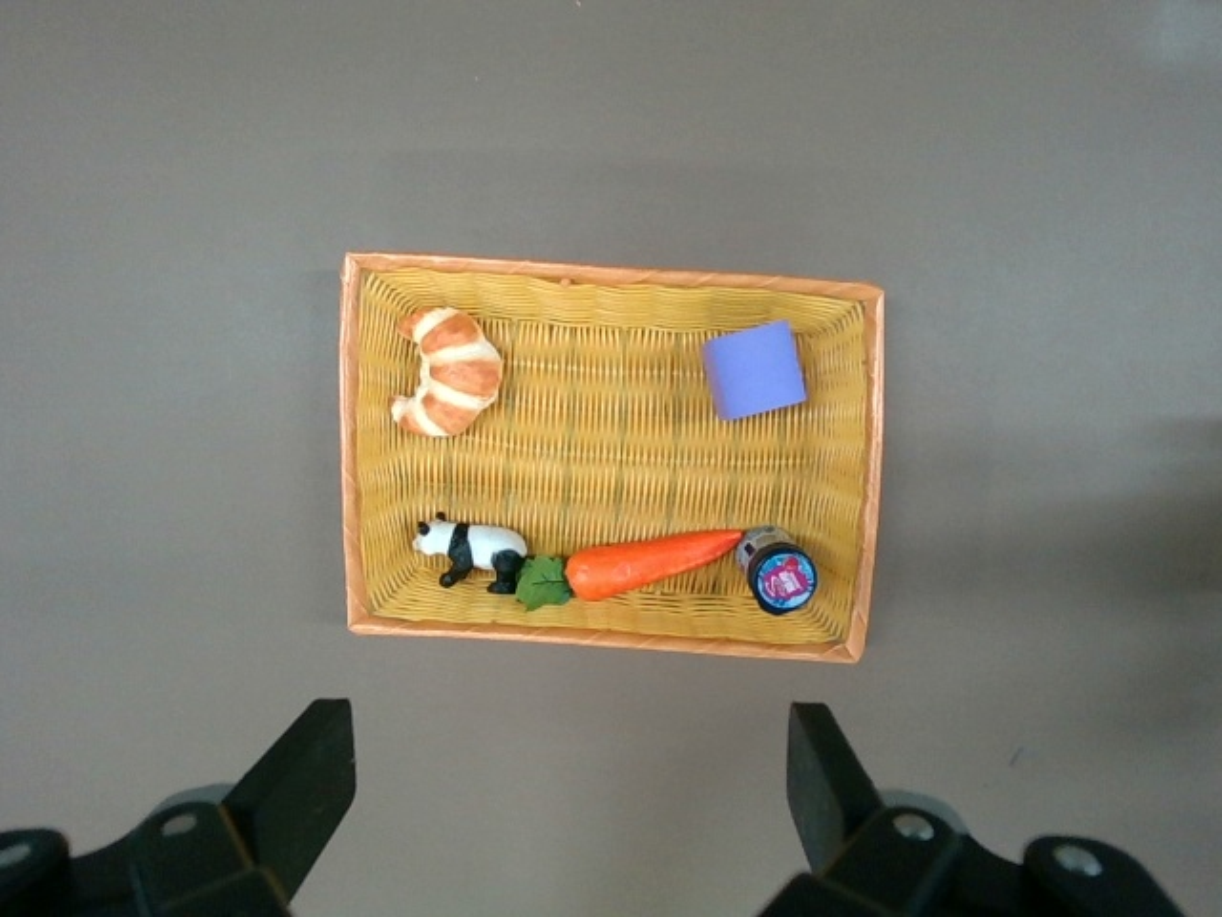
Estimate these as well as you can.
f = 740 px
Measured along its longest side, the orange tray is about 39.9 centimeters.
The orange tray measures 27.8 centimeters across.
